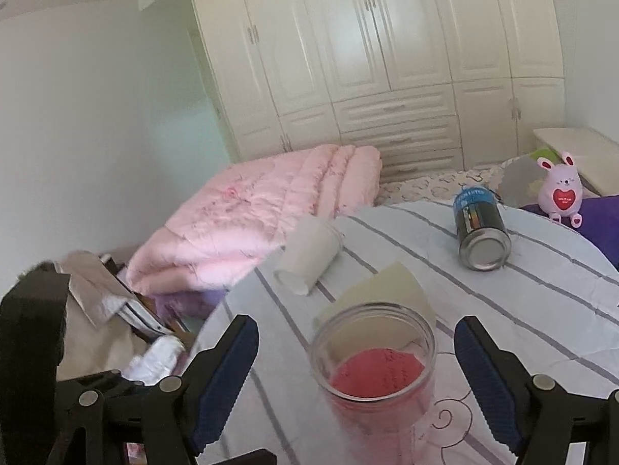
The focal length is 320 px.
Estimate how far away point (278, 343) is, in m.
0.34
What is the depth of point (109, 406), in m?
0.06
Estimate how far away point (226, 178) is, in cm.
157.9
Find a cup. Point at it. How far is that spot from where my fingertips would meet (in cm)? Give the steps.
Where the fingertips would meet: pixel (356, 326), depth ≈ 12.9 cm
Cup: pixel (314, 245), depth ≈ 40.8 cm
Forward = object depth - fingertip depth = 40.8 - 12.9 = 27.9 cm
Right of the fingertips ≈ -5.3 cm
Down from the fingertips ≈ -2.9 cm
Straight-line distance = √(forward² + right² + down²) = √(27.9² + (-5.3)² + (-2.9)²) = 28.5 cm
